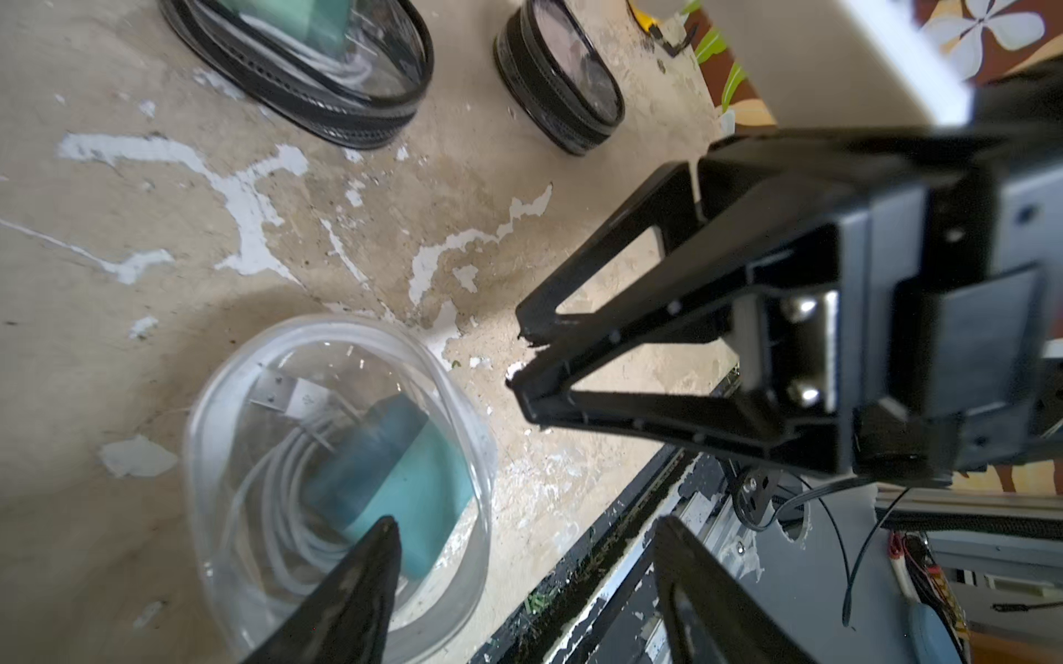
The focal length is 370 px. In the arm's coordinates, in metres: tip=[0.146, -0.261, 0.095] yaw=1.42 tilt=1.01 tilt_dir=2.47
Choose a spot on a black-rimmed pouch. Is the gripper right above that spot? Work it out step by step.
Black-rimmed pouch: at (322, 86)
Going straight down, the gripper lands at: (449, 523)
Offset right in the image ~ -0.063 m
Offset up in the image ~ 0.148 m
Image right, in the arm's axes = (cos(yaw), sin(yaw)) = (cos(1.42), sin(1.42)) = (0.150, 0.989)
Image up, in the arm's axes = (-sin(yaw), cos(yaw)) = (-0.989, 0.150)
Move = offset right * image right + offset up * image up = -0.063 * (0.150, 0.989) + 0.148 * (-0.989, 0.150) = (-0.156, -0.040) m
Goal = tip + move = (0.146, -0.261) + (-0.156, -0.040) = (-0.010, -0.301) m
Distance to move = sqrt((-0.156)**2 + (-0.040)**2) = 0.161 m
Lined up (within 0.02 m)? 0.161 >= 0.02, so no
